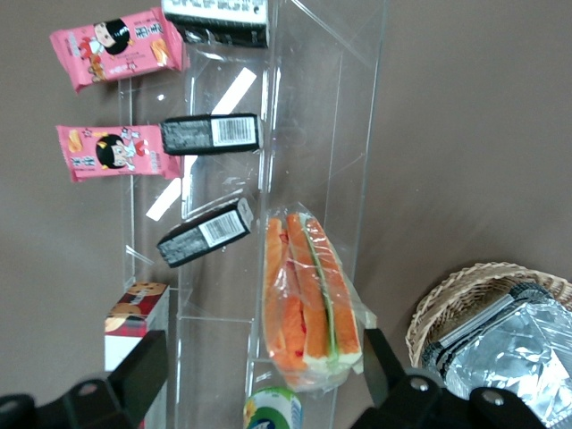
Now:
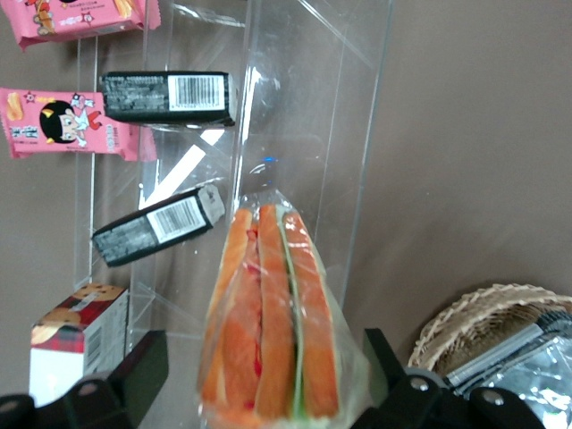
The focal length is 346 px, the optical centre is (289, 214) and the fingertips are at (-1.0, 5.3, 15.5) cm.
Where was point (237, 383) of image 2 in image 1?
[292, 338]
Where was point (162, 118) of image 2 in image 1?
[207, 151]
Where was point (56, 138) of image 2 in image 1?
[110, 164]
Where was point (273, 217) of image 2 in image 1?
[299, 224]
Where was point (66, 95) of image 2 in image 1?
[116, 129]
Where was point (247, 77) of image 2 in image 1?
[269, 105]
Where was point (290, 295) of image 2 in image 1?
[319, 279]
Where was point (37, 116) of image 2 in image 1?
[94, 148]
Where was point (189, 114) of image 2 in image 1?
[228, 148]
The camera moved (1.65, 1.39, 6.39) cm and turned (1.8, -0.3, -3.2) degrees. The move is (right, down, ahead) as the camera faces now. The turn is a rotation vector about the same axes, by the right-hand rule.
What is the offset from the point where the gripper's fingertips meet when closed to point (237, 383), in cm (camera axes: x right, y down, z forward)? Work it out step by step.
Same point in image 1: (292, 338)
Lens distortion: small
Without the rotation = (292, 338) rotated by (-1.8, 0.3, 3.2) degrees = (287, 350)
Parallax in x = 287 - 237 = 50 px
Pixels from centre = 287 - 289 = -2 px
Depth = (focal length · move right - pixels from centre · move ahead) / parallax = (346 · 1.65 - (-2) · 6.39) / 50 = (570.9 - (-12.78)) / 50 = 583.68 / 50 = 11.7 cm
Right of the camera = (x - centre x) · depth / focal length = (237 - 289) · 11.7 / 346 = -1.8 cm
Down from the camera = (y - centre y) · depth / focal length = (383 - 214) · 11.7 / 346 = 5.7 cm
Offset = (right, down, depth) - fingertips = (-1.8, 5.7, 11.7) - (-1.0, 5.3, 15.5) = (-0.8, 0.4, -3.8) cm
Is that point where the fingertips would close? maybe
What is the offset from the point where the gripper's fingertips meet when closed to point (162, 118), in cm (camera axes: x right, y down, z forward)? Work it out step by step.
Same point in image 1: (207, 151)
Lens distortion: small
Without the rotation = (207, 151) rotated by (-1.8, 0.3, 3.2) degrees = (213, 158)
Parallax in x = 213 - 162 = 51 px
Pixels from centre = 213 - 289 = -76 px
Depth = (focal length · move right - pixels from centre · move ahead) / parallax = (346 · 1.65 - (-76) · 6.39) / 51 = (570.9 - (-485.64)) / 51 = 1056.54 / 51 = 20.7 cm
Right of the camera = (x - centre x) · depth / focal length = (162 - 289) · 20.7 / 346 = -7.6 cm
Down from the camera = (y - centre y) · depth / focal length = (118 - 214) · 20.7 / 346 = -5.7 cm
Offset = (right, down, depth) - fingertips = (-7.6, -5.7, 20.7) - (-1.0, 5.3, 15.5) = (-6.6, -11.0, 5.2) cm
Is that point where the fingertips would close? no
